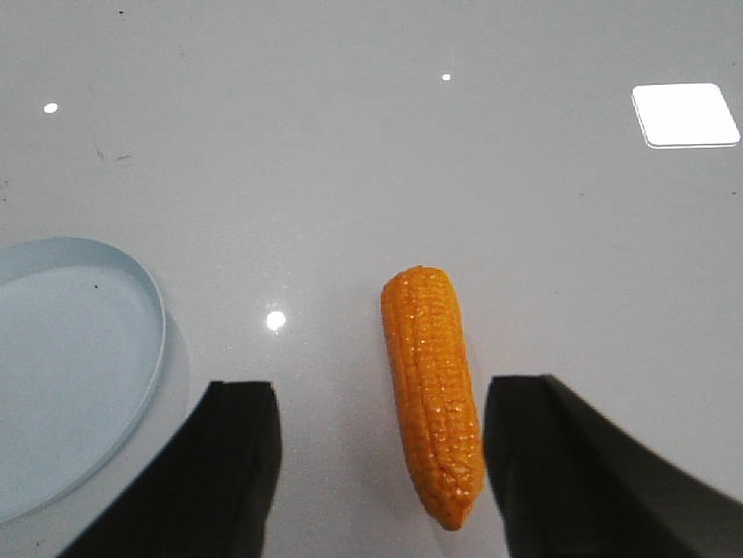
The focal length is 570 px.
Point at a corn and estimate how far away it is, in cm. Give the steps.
Location: (437, 412)
Edge pixels: (413, 268), (456, 529)
Span in pixels = sqrt((456 - 413)**2 + (529 - 268)**2) = 265 px
Real span ~ 13.3 cm
Depth = focal length * real span / span in pixels = 570 * 13.3 / 265 = 28.6 cm
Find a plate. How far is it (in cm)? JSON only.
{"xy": [81, 307], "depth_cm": 37.9}
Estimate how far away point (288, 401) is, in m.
0.329
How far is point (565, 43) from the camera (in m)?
0.499
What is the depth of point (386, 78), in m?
0.492
